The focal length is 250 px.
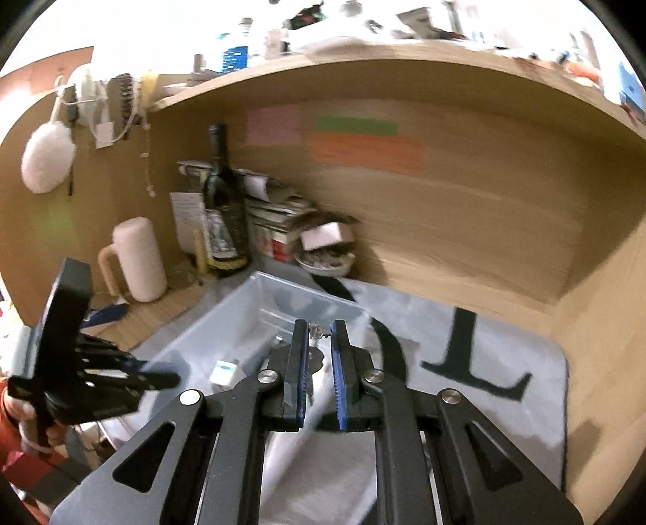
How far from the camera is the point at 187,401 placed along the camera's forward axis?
6.2 cm

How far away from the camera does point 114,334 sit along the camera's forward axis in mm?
320

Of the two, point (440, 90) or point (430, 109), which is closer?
point (440, 90)

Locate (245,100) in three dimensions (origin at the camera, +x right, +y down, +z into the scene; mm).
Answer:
(-132, -311, 374)

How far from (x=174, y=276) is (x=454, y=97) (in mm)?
607

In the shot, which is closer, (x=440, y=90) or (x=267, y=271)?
(x=440, y=90)

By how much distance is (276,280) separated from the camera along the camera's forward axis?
0.326m

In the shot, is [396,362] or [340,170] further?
[340,170]

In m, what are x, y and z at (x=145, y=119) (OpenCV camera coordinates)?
(-0.327, -0.284, 0.328)

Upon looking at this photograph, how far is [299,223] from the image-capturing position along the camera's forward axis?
445mm

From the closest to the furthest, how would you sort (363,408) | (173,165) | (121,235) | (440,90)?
1. (363,408)
2. (440,90)
3. (121,235)
4. (173,165)

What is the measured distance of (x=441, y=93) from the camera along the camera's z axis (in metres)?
0.231

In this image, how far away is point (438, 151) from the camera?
33.4cm

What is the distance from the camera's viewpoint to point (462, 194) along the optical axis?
344 millimetres

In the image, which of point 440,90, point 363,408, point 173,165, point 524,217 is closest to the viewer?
point 363,408

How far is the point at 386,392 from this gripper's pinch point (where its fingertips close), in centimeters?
6.4

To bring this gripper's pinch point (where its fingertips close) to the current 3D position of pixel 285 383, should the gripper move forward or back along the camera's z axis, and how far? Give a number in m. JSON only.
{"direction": "back", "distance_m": 0.051}

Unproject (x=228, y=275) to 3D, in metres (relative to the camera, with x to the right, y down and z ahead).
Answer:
(-0.156, 0.013, 0.423)

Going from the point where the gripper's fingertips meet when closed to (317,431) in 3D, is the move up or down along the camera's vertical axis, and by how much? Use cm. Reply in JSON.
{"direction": "down", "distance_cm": 13.2}

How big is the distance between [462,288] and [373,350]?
0.747 feet

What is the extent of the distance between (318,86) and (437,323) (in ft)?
1.290

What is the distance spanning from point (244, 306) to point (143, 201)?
0.325m

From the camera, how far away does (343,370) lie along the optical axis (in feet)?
0.266

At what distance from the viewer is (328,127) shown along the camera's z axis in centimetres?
40.9

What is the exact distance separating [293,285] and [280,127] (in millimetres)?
344

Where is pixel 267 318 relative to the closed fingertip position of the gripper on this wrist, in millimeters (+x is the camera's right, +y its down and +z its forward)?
(-74, 37, 229)

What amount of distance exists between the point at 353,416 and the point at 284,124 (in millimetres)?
515
